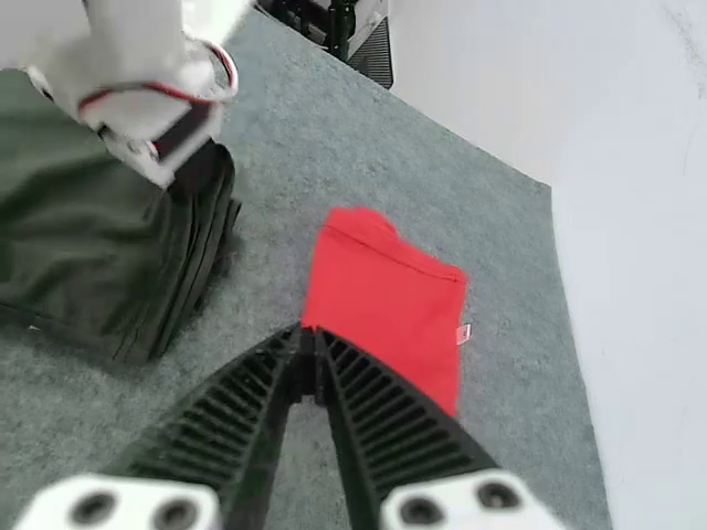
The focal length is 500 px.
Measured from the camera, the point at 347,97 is 55.8 cm away.
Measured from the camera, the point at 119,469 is 8.0 cm away.
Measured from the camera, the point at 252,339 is 36.0 cm away.
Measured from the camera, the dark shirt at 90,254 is 32.2 cm away.
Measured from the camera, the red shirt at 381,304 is 41.8 cm away.
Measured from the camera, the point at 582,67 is 74.7 cm away.
